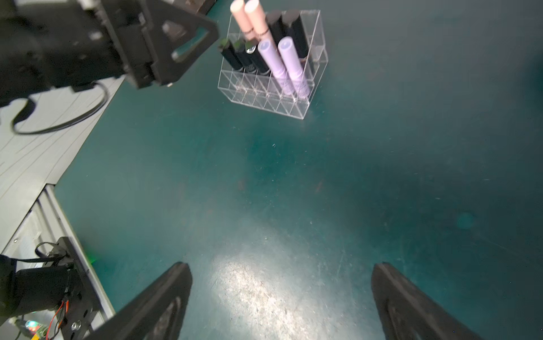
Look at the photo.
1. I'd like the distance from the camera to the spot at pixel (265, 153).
287mm
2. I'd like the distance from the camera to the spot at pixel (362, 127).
247mm
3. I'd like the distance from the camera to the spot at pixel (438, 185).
199mm
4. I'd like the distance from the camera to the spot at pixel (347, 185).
232mm
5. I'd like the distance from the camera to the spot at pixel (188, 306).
256mm
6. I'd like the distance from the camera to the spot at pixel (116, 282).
315mm
